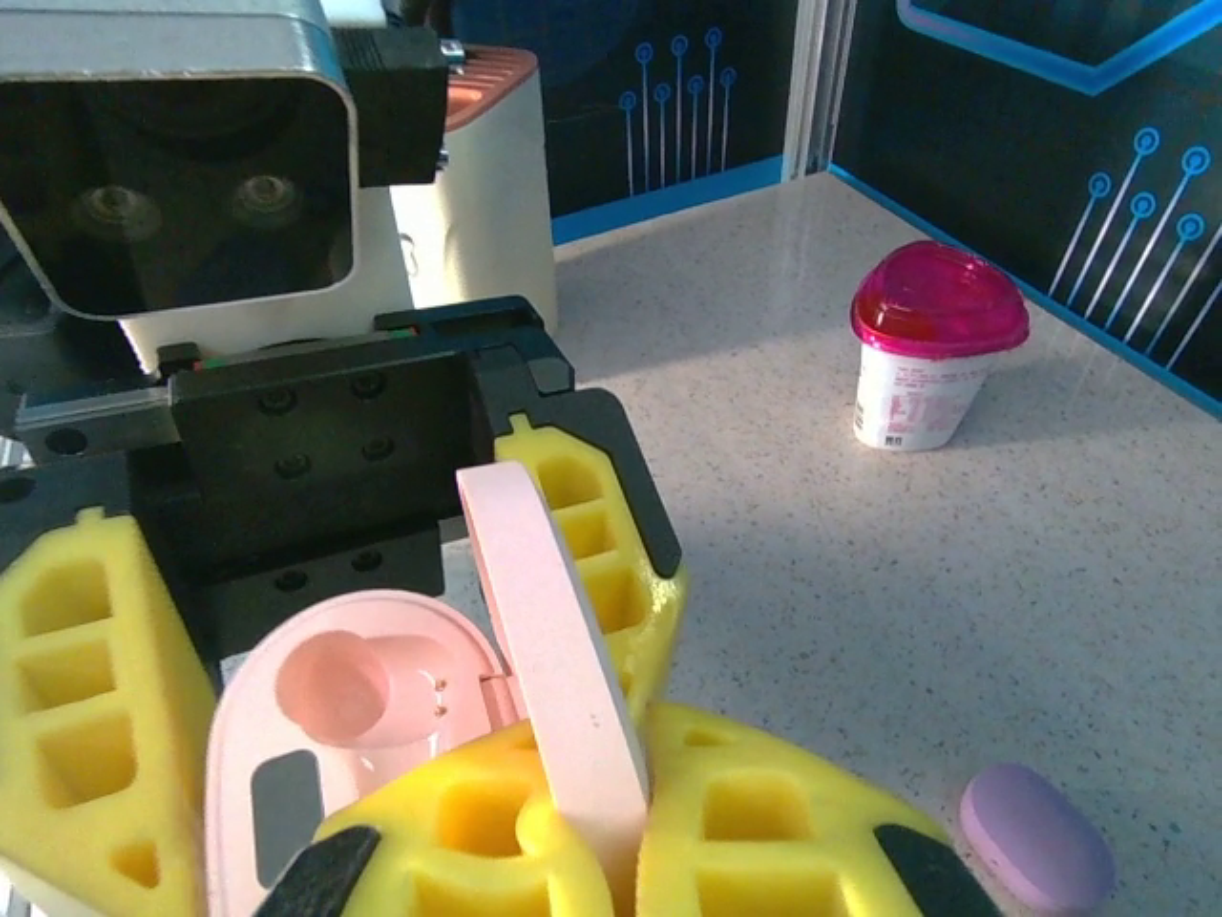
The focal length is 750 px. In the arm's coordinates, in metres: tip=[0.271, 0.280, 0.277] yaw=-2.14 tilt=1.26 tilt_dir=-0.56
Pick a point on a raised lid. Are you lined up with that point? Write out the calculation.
Raised lid: pixel (554, 650)
Going straight down, the gripper lands at: (624, 744)
Error right in the image ≈ -0.007 m
Error up in the image ≈ -0.002 m
Image right, in the arm's axes = (cos(yaw), sin(yaw)) = (cos(-2.14), sin(-2.14)) = (-0.539, -0.842)
Image up, in the arm's axes = (-sin(yaw), cos(yaw)) = (0.842, -0.539)
Move = error right × image right + error up × image up = -0.007 × (-0.539, -0.842) + (-0.002) × (0.842, -0.539) = (0.002, 0.007) m
Target = tip + move = (0.271, 0.280) + (0.002, 0.007) = (0.273, 0.287) m
Length of the move = √(0.002² + 0.007²) = 0.007 m
Lined up (within 0.02 m)? 0.007 < 0.02, so yes
